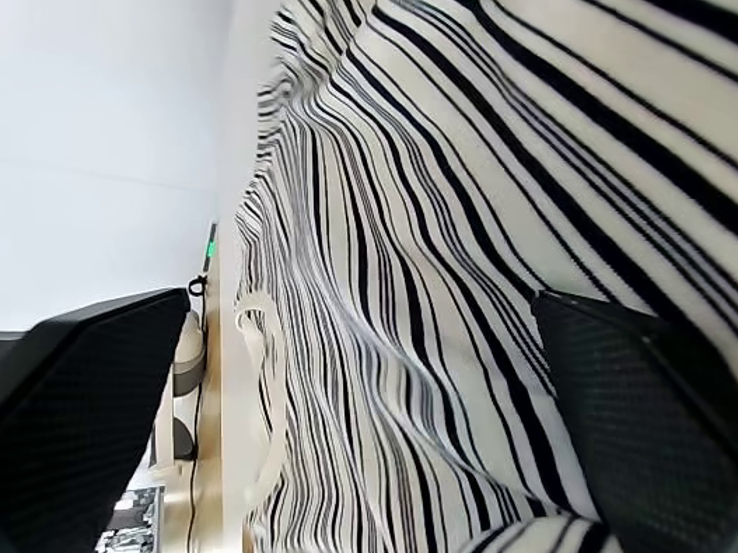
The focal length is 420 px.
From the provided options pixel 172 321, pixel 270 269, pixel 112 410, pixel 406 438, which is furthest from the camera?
pixel 270 269

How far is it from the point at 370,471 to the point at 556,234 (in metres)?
0.11

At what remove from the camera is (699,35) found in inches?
3.41

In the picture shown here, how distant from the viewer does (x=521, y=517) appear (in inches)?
4.08

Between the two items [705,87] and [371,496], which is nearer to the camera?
[705,87]

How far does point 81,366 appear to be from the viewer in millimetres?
63

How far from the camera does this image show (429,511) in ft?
0.44

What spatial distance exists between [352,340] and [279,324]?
120 mm

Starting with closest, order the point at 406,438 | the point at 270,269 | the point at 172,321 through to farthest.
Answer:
the point at 172,321 < the point at 406,438 < the point at 270,269

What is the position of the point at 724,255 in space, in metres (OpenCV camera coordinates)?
(0.068, -0.004, 0.080)

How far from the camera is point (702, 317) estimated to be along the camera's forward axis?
0.08m

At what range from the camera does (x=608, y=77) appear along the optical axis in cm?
10.2

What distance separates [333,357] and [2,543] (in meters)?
0.15

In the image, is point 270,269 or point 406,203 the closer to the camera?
point 406,203

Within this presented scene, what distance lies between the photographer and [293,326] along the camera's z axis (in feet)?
0.84

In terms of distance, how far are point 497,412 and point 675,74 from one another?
0.283 ft

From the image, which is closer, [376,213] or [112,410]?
[112,410]

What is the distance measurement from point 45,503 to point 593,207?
11.6cm

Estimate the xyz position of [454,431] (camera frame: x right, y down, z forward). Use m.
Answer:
(0.023, 0.043, 0.116)

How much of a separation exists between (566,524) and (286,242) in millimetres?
220

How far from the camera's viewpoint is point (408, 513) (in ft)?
0.47

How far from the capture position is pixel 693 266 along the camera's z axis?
0.279ft

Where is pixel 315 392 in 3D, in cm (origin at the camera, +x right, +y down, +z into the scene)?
(-2.8, 6.1, 22.0)
